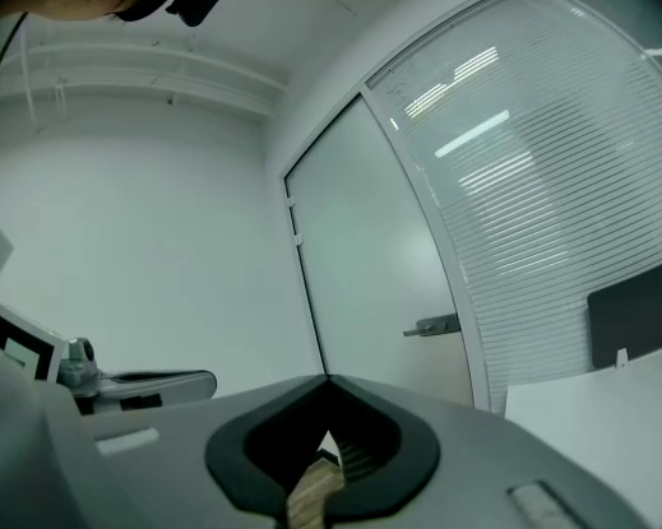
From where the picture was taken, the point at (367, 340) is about 35 inches away.
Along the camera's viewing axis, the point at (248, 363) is 41 inches out.
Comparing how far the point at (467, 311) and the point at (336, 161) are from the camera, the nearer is the point at (467, 311).
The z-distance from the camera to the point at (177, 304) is 37 inches.
